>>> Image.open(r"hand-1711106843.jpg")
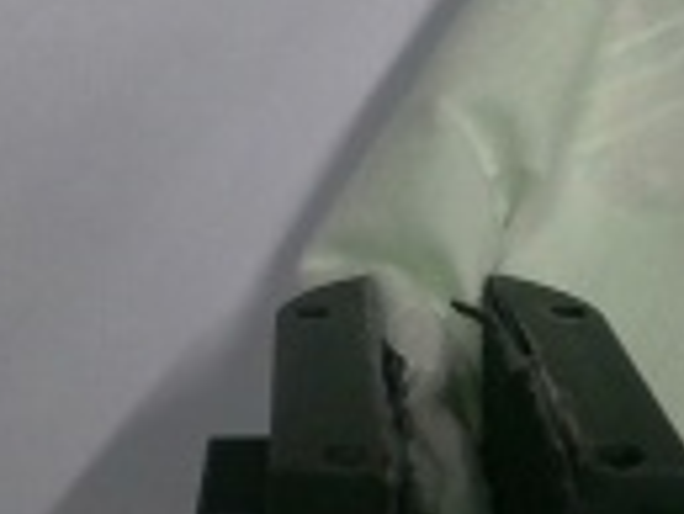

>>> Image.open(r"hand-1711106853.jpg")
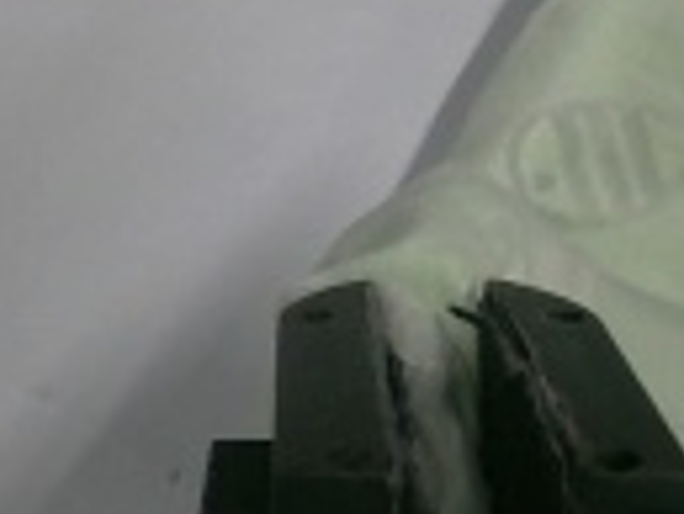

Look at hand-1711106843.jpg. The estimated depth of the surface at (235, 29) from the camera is 133 mm.
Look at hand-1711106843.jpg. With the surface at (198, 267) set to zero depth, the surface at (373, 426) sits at -42 mm.
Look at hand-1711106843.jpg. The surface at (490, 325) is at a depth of 92 mm.
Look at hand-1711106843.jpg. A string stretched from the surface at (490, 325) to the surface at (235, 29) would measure 57 mm.
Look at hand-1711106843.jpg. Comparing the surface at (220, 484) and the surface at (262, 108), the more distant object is the surface at (262, 108).
